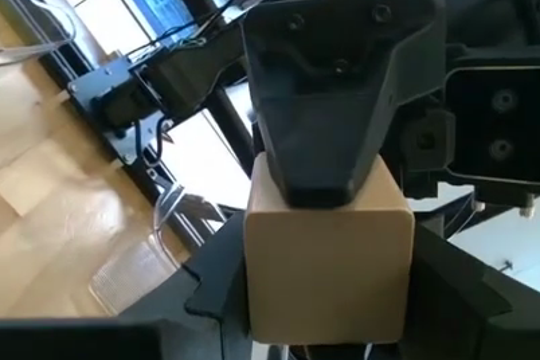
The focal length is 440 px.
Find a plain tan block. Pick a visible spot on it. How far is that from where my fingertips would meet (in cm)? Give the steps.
Where the fingertips would meet: pixel (313, 232), depth ≈ 11.0 cm
Plain tan block: pixel (327, 254), depth ≈ 7.8 cm
Ahead = object depth - fingertip depth = 7.8 - 11.0 = -3.2 cm
Right of the fingertips ≈ 0.0 cm
Down from the fingertips ≈ -0.1 cm
Straight-line distance = sqrt(ahead^2 + right^2 + down^2) = sqrt((-3.2)^2 + 0.0^2 + (-0.1)^2) = 3.2 cm
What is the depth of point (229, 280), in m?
0.07
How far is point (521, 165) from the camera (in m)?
0.18
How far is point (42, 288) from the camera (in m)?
0.39
